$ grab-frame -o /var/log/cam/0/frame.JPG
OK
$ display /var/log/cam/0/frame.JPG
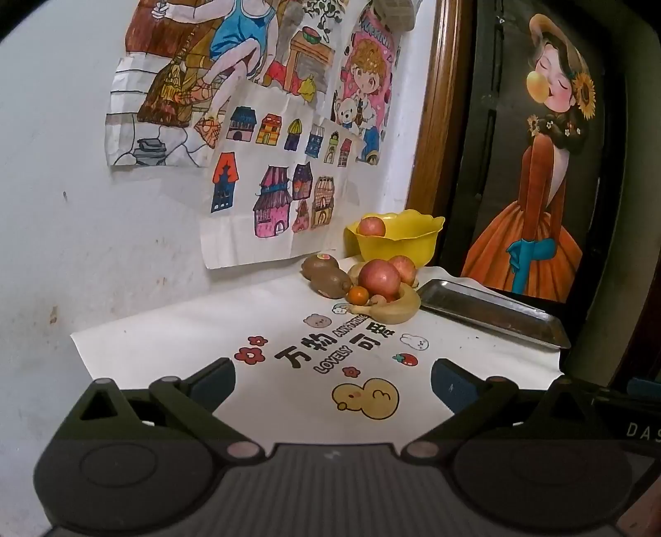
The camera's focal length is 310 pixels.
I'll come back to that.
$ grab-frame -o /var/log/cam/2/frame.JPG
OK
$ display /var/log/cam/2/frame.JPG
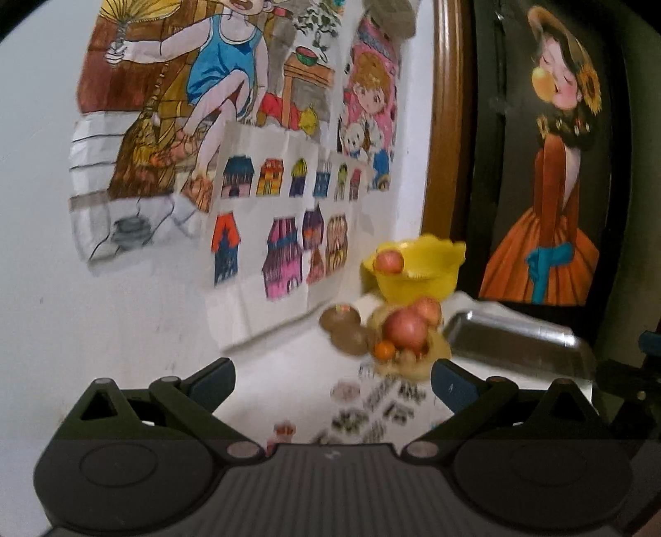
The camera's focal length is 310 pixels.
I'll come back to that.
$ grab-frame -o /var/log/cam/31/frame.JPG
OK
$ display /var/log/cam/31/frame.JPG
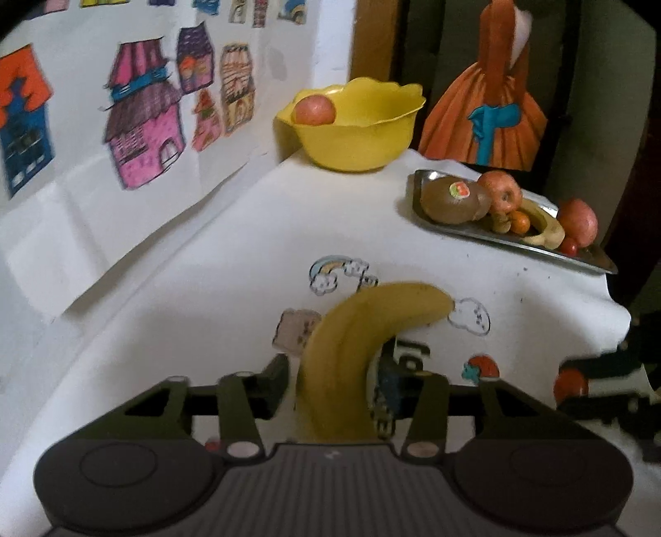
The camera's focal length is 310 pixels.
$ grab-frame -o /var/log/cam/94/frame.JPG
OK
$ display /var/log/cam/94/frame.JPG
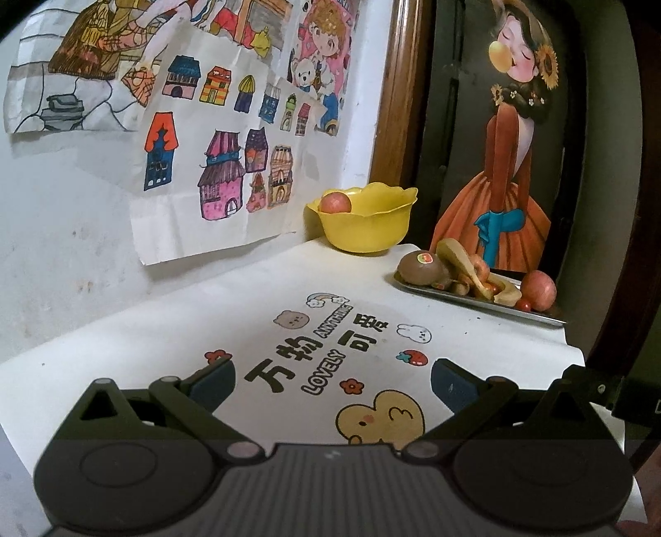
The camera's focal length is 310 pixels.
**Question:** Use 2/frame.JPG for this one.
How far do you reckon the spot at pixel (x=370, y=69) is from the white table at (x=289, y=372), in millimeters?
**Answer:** approximately 561mm

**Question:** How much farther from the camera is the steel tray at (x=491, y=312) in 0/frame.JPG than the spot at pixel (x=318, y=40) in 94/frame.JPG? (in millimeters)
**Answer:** 114mm

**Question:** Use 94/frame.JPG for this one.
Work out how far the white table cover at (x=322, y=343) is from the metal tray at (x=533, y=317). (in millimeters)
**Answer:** approximately 320mm

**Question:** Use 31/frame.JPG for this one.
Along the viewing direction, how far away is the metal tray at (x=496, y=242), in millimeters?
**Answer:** approximately 321mm

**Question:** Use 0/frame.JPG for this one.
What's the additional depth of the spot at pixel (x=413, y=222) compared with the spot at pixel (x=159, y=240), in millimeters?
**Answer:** approximately 420mm

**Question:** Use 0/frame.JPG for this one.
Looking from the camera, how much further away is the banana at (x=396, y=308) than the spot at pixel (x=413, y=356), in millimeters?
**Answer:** approximately 73mm

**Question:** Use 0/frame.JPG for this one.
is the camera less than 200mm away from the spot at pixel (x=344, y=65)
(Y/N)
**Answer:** N

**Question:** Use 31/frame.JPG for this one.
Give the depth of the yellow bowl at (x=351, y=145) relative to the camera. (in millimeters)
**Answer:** approximately 366mm

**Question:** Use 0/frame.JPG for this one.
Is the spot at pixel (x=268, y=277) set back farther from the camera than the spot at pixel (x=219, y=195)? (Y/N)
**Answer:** Y

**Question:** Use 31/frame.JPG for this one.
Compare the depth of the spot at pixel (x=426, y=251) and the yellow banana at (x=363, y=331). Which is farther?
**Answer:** the spot at pixel (x=426, y=251)

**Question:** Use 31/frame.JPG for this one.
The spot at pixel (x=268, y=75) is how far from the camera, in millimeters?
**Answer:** approximately 327mm

